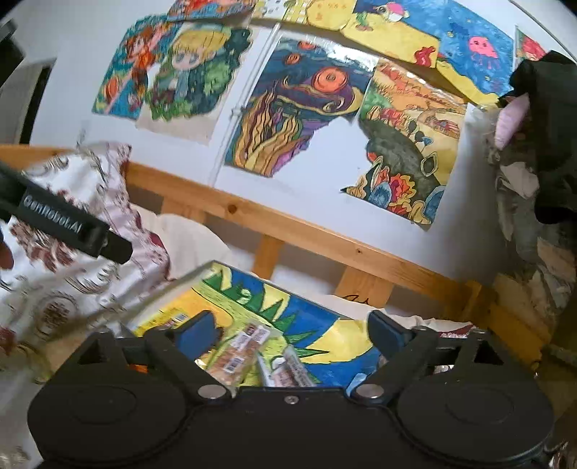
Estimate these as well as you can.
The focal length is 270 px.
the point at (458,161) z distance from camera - 21 in
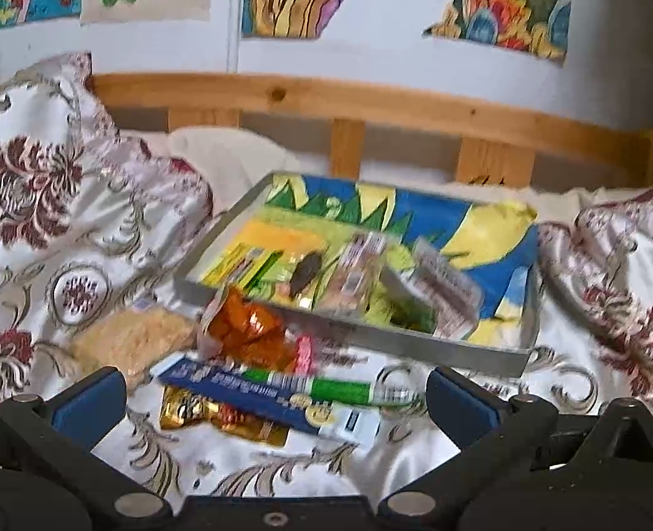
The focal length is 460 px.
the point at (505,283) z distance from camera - 18 in
